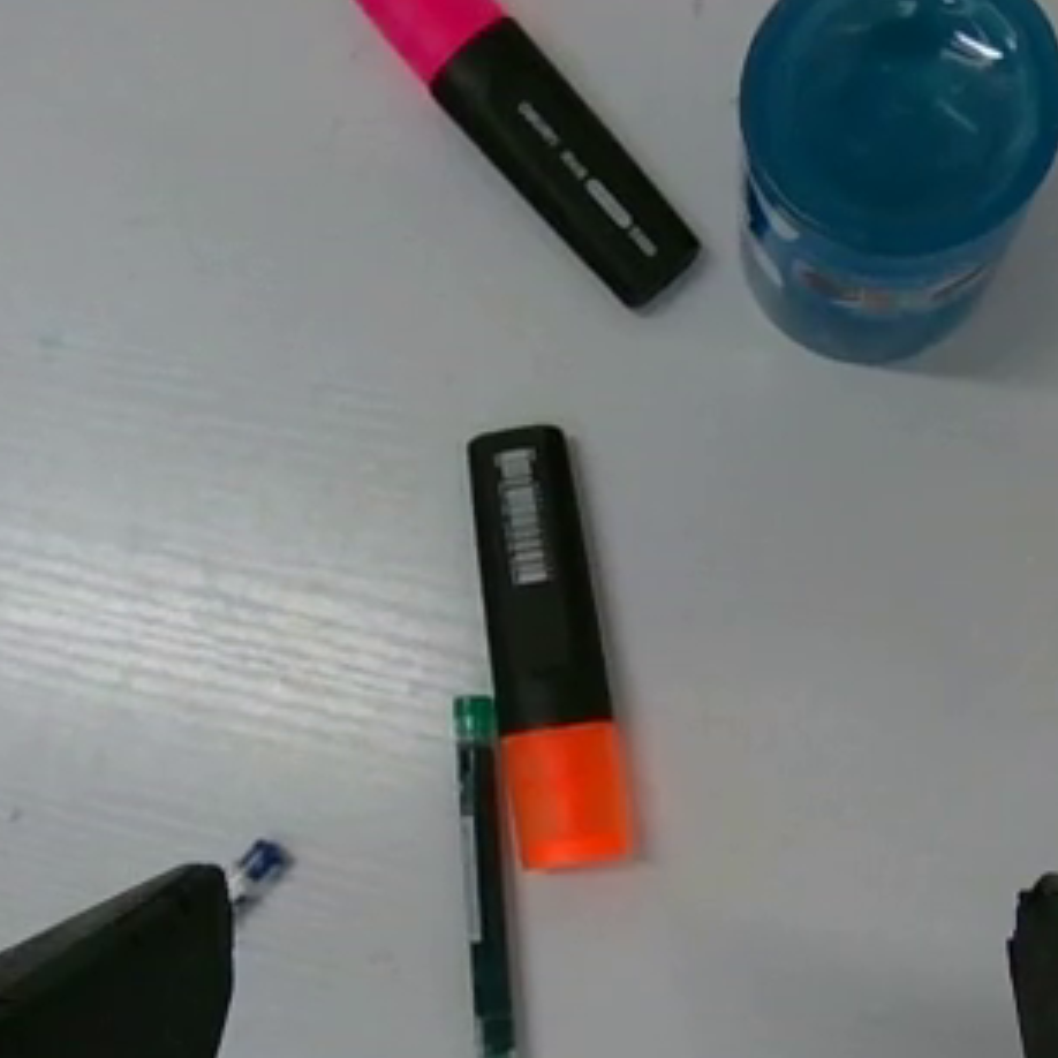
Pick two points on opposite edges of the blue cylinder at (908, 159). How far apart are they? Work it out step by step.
Real span ≈ 6.2 cm
Edge pixels: (743, 66), (1019, 223)
Span in pixels = √((1019 − 743)² + (223 − 66)²) = 318 px
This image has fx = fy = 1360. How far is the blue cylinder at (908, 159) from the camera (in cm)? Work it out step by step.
Distance from the camera = focal length × real span ÷ span in pixels = 1360 × 6.2 ÷ 318 = 26.5 cm
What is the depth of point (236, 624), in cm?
33.5
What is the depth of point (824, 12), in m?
0.26
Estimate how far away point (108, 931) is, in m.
0.12
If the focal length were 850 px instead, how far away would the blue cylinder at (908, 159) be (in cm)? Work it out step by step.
Distance from the camera = focal length × real span ÷ span in pixels = 850 × 6.2 ÷ 318 = 16.6 cm
